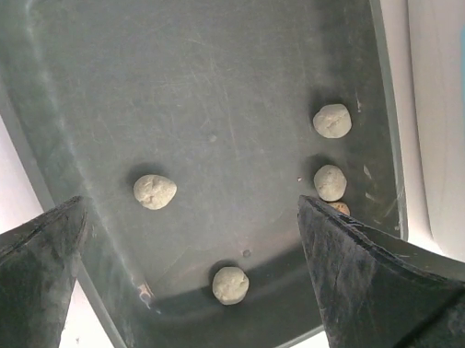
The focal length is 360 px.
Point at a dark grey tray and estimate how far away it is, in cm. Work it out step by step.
Location: (182, 59)
Edges: (25, 169), (385, 110)
Span in the image = sqrt((385 - 25)**2 + (169 - 110)**2) = 365 px
Actual span ~ 25.9 cm
Distance from the camera = focal length * actual span / span in the image = 360 * 25.9 / 365 = 25.5 cm
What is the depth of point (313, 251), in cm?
13.2
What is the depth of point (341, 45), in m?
0.284
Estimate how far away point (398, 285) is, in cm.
7.7
